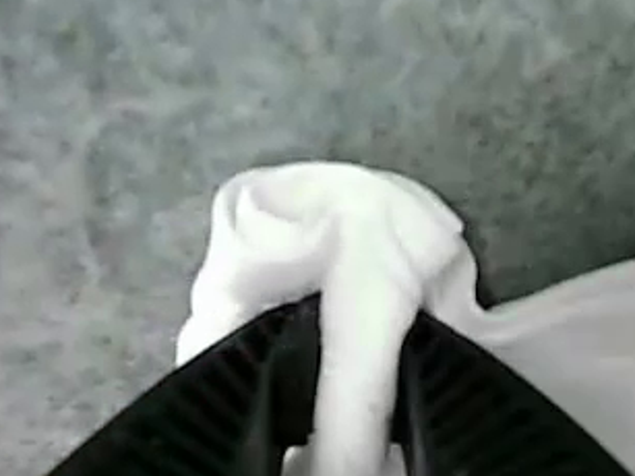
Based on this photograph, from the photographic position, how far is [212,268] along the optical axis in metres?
0.115

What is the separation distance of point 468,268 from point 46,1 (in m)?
0.057

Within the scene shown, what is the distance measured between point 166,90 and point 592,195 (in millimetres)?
52

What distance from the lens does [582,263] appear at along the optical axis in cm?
11.5

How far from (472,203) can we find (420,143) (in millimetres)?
10

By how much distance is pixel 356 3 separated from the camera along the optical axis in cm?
10.1

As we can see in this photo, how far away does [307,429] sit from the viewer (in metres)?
0.121

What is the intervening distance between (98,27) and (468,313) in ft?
0.180

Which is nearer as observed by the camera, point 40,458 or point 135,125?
point 135,125

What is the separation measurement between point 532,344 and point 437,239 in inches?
0.76

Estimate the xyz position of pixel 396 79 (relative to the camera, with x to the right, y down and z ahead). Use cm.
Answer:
(0.9, -1.8, 10.5)

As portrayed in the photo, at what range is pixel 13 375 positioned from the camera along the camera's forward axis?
12.4cm

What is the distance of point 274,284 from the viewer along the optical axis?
0.379 ft

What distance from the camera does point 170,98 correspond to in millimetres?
107

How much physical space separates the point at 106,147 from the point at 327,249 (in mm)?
28

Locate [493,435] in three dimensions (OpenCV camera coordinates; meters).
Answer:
(0.019, 0.021, 0.101)

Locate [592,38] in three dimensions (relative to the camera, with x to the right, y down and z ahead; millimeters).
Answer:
(31, -22, 102)

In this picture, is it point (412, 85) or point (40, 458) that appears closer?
point (412, 85)

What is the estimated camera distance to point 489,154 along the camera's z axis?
10.9 centimetres

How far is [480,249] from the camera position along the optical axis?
114 millimetres
